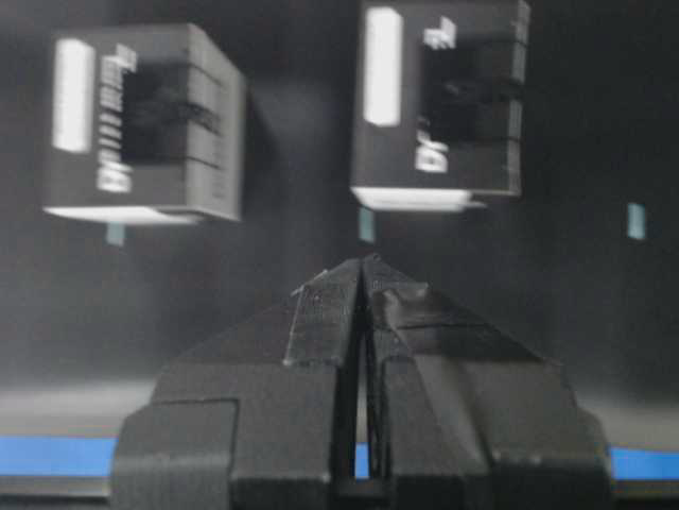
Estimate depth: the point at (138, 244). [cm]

27.1 cm.

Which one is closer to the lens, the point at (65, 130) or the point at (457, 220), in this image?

The point at (65, 130).

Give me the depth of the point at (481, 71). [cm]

20.5 cm.

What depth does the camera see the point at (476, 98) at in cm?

20.5 cm.

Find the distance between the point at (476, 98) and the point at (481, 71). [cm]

0.8 cm.

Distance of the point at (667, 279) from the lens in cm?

25.0 cm.

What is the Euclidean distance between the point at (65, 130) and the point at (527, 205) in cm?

16.3 cm.

